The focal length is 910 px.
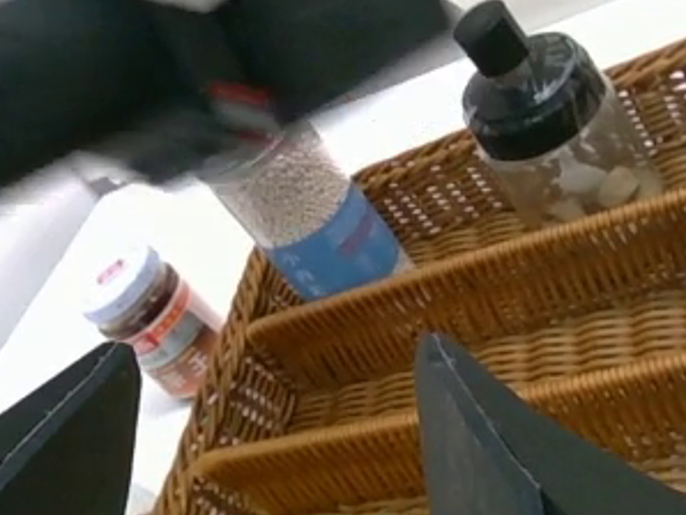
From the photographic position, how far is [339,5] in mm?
253

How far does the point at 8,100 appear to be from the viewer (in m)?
0.229

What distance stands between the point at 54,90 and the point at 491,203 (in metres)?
0.320

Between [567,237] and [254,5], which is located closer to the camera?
[254,5]

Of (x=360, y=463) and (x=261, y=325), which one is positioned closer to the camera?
(x=360, y=463)

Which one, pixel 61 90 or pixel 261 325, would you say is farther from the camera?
pixel 261 325

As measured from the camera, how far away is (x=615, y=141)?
391mm

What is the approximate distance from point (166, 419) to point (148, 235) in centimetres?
26.5

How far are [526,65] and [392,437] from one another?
164 mm

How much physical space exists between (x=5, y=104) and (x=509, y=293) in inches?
10.33

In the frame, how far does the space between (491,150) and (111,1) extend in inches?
8.07

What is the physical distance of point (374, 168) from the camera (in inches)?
20.61

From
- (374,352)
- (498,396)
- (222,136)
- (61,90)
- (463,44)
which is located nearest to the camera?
(498,396)

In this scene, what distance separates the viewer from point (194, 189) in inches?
32.37

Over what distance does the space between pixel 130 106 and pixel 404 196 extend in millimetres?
288

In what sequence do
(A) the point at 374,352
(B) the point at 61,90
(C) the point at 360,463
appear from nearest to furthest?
1. (B) the point at 61,90
2. (C) the point at 360,463
3. (A) the point at 374,352

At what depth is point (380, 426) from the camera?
37.6cm

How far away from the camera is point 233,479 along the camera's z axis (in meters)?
0.426

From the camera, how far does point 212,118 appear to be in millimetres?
253

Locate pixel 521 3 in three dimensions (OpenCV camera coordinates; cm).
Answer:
(13.4, -19.2, 68.6)

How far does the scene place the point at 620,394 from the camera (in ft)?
1.088

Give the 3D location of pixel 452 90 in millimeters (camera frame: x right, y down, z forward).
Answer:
(79, -122, 665)

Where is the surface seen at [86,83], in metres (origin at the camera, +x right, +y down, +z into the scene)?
(-0.069, -0.047, 0.239)
